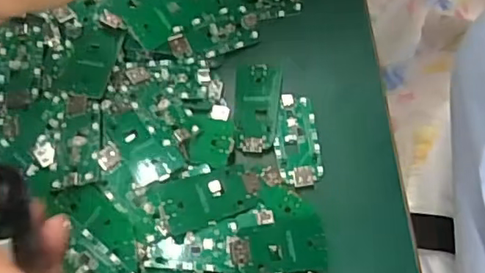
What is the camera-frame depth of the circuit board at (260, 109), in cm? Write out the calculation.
Edge pixels: (260, 64), (253, 154)
Physical size across the line of sight ≈ 6.3 cm
Apparent size = √((260 − 253)² + (154 − 64)²) = 90 px
Focal length ≈ 570 px
Distance = focal length × physical size ÷ apparent size = 570 × 6.3 ÷ 90 = 39.9 cm
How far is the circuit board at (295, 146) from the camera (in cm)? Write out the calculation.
Edge pixels: (287, 93), (303, 188)
Physical size across the line of sight ≈ 6.5 cm
Apparent size = √((303 − 287)² + (188 − 93)²) = 96 px
Distance = focal length × physical size ÷ apparent size = 570 × 6.5 ÷ 96 = 38.6 cm
